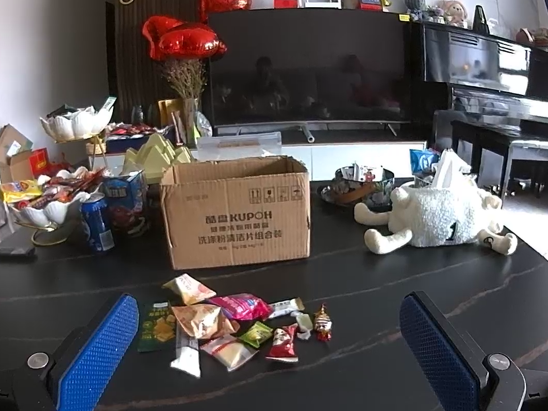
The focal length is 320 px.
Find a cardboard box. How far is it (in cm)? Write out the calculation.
Pixel: (237, 211)
Opposite edges: (164, 218), (310, 205)
Apparent size = √((310 - 164)² + (218 - 205)²) = 147 px
Real size ≈ 22.8 cm
Distance from the camera = focal length · real size / apparent size = 320 · 22.8 / 147 = 49.6 cm
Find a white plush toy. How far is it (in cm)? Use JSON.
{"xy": [458, 213], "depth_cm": 51.7}
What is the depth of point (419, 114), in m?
1.73
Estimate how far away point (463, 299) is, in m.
0.39
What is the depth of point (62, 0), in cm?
231.2
